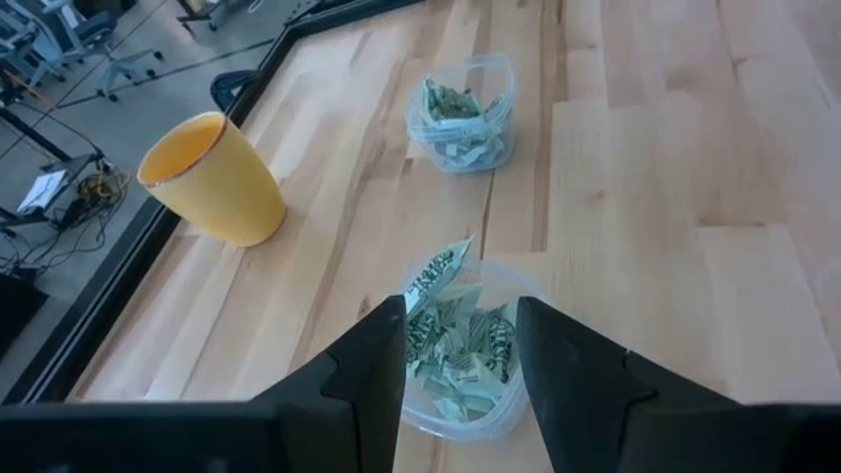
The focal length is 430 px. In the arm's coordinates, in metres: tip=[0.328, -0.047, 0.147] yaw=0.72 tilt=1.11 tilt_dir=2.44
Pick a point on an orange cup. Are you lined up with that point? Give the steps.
Orange cup: at (203, 172)
Where the gripper would land if lowered vertically: (529, 467)
Offset right in the picture ≈ -0.202 m
Offset up in the picture ≈ 0.196 m
Picture right, in the arm's axes = (cos(yaw), sin(yaw)) = (cos(0.72), sin(0.72)) = (0.752, 0.659)
Picture up, in the arm's axes = (-sin(yaw), cos(yaw)) = (-0.659, 0.752)
Move = offset right × picture right + offset up × picture up = -0.202 × (0.752, 0.659) + 0.196 × (-0.659, 0.752) = (-0.281, 0.014) m
Goal = tip + move = (0.328, -0.047) + (-0.281, 0.014) = (0.047, -0.033) m
Length of the move = √((-0.281)² + 0.014²) = 0.281 m
Lined up (within 0.02 m)? 0.281 ≥ 0.02, so no
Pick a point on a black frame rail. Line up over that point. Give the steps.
Black frame rail: at (45, 382)
Where the gripper would land if lowered vertically: (529, 467)
Offset right in the picture ≈ -0.396 m
Offset up in the picture ≈ 0.095 m
Picture right, in the arm's axes = (cos(yaw), sin(yaw)) = (cos(0.72), sin(0.72)) = (0.752, 0.659)
Picture up, in the arm's axes = (-sin(yaw), cos(yaw)) = (-0.659, 0.752)
Move = offset right × picture right + offset up × picture up = -0.396 × (0.752, 0.659) + 0.095 × (-0.659, 0.752) = (-0.360, -0.190) m
Goal = tip + move = (0.328, -0.047) + (-0.360, -0.190) = (-0.032, -0.237) m
Length of the move = √((-0.360)² + (-0.190)²) = 0.407 m
Lined up already (within 0.02 m)? 0.407 ≥ 0.02, so no
